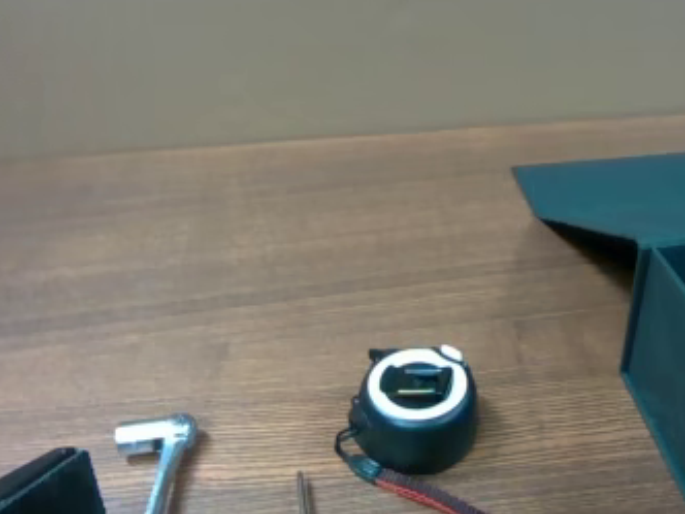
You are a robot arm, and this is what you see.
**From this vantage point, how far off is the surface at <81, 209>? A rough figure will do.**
0.55 metres

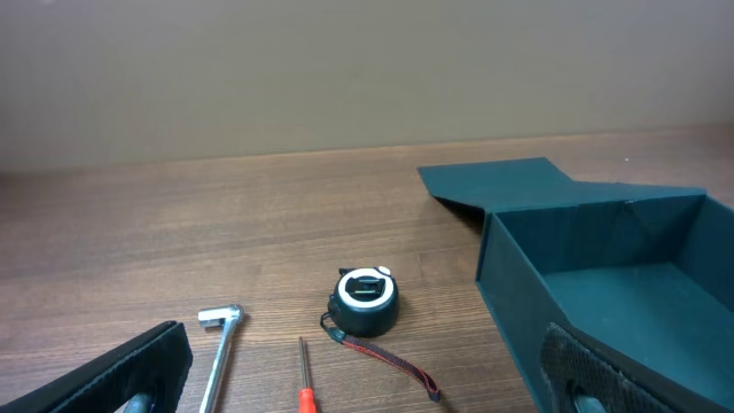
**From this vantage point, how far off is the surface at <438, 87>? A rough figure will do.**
0.58 metres

